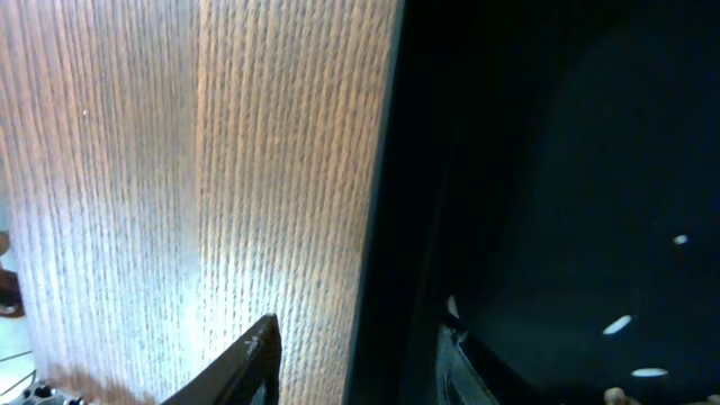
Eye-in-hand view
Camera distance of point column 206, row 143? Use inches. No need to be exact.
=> 4 inches.
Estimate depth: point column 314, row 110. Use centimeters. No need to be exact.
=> 10 centimeters.
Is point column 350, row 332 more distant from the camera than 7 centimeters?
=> Yes.
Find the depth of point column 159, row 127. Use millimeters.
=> 116 millimeters.
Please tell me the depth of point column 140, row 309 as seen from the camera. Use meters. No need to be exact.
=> 0.14 meters.
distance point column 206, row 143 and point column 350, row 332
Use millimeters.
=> 75 millimeters.
